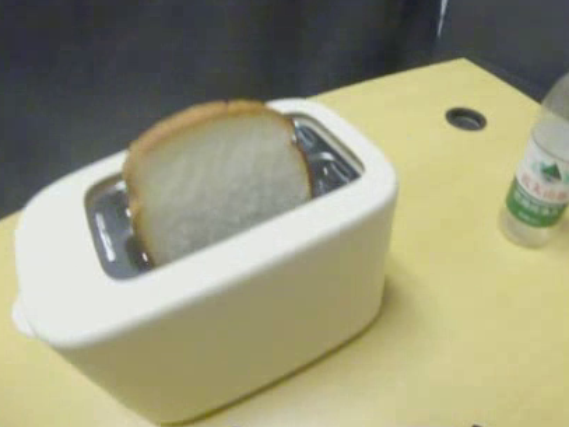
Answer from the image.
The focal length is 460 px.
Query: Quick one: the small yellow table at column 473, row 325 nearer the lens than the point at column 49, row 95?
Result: Yes.
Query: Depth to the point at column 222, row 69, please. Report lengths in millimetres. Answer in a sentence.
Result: The depth of the point at column 222, row 69 is 648 mm.
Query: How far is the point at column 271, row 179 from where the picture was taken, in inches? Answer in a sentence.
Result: The camera sees the point at column 271, row 179 at a depth of 9.2 in.
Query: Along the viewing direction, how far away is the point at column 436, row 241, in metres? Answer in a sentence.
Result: From the viewpoint of this photo, the point at column 436, row 241 is 0.422 m away.
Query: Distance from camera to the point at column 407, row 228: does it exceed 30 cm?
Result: Yes.
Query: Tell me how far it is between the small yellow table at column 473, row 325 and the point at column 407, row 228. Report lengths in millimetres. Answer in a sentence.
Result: The direct distance between the small yellow table at column 473, row 325 and the point at column 407, row 228 works out to 129 mm.
